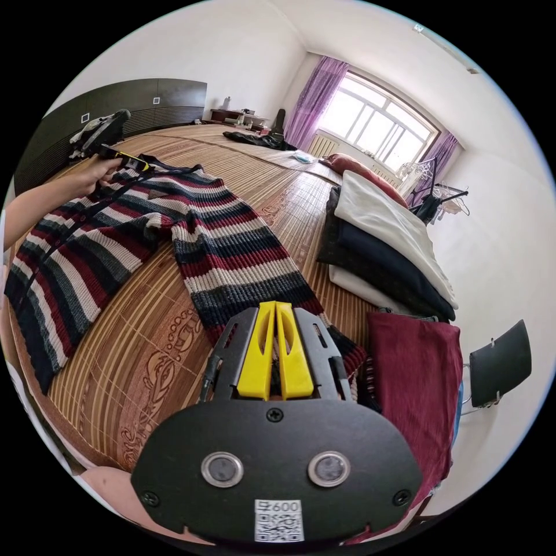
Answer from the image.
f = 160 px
Operator: does the camera sit more than 440 millimetres from the point at <316, 262>
Yes or no?
Robot: No
Operator: Which is nearer in depth, the point at <135, 330> or the point at <236, 145>?
Robot: The point at <135, 330>
Operator: Compared with the point at <195, 256>, is the point at <158, 323> closer to the camera? Yes or no?
Robot: Yes
Operator: Estimate the camera's range to the point at <255, 277>. In mm, please.
Robot: 247 millimetres
Operator: Give the depth of the point at <368, 315> relative to the camera. In mm, please.
Robot: 251 millimetres
